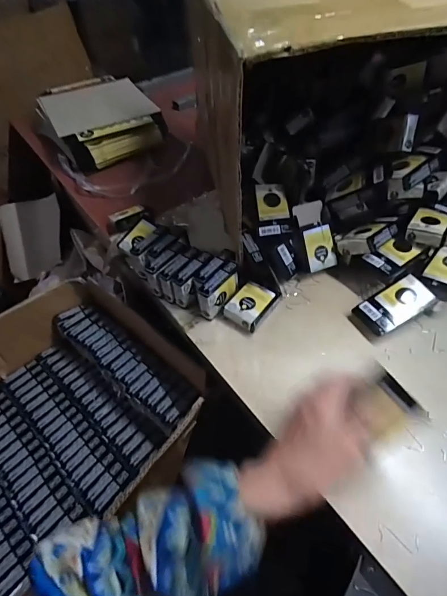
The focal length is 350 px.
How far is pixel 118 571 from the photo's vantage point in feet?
0.87

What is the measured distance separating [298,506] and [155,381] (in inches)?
13.34

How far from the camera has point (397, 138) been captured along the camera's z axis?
1.594 feet

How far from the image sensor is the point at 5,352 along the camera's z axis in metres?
0.64

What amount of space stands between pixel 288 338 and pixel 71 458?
0.40 m

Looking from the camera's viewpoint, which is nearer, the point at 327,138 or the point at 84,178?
the point at 327,138

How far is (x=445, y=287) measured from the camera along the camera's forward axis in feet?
1.55

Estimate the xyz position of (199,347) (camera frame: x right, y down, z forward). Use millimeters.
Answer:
(-32, 67, 477)

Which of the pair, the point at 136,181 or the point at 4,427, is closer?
the point at 4,427

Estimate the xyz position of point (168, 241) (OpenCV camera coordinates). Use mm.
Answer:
(-82, -85, 530)

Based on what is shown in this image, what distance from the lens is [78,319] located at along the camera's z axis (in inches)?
25.85

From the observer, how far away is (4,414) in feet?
2.02

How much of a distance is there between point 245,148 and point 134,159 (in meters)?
0.32

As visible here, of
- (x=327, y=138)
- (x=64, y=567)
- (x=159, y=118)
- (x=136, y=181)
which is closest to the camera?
(x=64, y=567)

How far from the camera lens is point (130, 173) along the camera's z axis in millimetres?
776

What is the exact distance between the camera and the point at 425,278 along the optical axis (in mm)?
492

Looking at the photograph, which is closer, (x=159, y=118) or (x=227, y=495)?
(x=227, y=495)

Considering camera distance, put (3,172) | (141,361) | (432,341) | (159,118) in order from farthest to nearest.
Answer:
1. (3,172)
2. (159,118)
3. (141,361)
4. (432,341)

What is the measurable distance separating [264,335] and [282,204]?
203mm

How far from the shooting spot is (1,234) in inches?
45.59

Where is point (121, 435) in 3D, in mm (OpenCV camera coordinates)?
(-165, 223, 570)

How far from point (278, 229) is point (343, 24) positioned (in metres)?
0.24

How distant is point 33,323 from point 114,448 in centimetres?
27.4
